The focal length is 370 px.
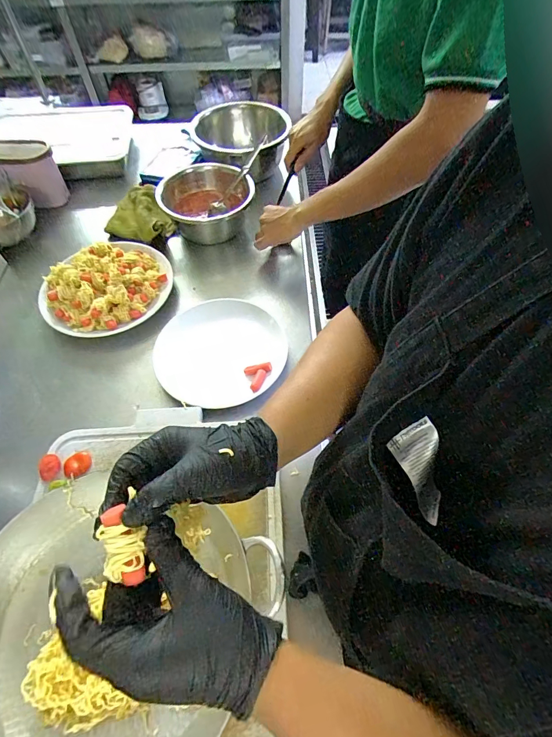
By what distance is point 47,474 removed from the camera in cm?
53.5

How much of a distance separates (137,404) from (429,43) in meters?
0.656

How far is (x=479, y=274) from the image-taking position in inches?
10.88

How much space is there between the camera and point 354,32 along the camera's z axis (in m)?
0.604

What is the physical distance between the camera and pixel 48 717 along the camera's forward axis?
38.0cm

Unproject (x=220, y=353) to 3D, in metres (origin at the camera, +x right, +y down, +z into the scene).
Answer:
(-0.098, -0.026, 0.662)

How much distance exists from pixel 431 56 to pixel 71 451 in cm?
72.8

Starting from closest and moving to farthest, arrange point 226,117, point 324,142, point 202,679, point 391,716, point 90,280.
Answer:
1. point 202,679
2. point 391,716
3. point 90,280
4. point 324,142
5. point 226,117

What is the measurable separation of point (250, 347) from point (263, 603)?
1.273 ft

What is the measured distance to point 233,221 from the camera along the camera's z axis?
0.793 meters

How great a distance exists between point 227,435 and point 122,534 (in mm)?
98

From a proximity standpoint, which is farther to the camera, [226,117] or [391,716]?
[226,117]

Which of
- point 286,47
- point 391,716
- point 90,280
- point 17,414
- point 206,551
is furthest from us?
point 286,47

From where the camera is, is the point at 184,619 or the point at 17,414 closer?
the point at 184,619

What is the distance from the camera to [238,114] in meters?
1.004

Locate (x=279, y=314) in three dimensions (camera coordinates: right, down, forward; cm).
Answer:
(0.7, -10.4, 71.7)

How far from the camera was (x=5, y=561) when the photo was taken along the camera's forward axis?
17.59 inches

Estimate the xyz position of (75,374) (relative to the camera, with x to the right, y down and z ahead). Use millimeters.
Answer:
(-376, 11, 696)

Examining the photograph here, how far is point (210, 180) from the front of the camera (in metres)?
0.865

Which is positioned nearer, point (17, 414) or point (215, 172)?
point (17, 414)

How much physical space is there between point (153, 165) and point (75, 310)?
53.8 centimetres

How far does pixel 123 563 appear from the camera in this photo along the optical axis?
0.245 metres

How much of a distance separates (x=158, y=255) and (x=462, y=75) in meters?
0.605
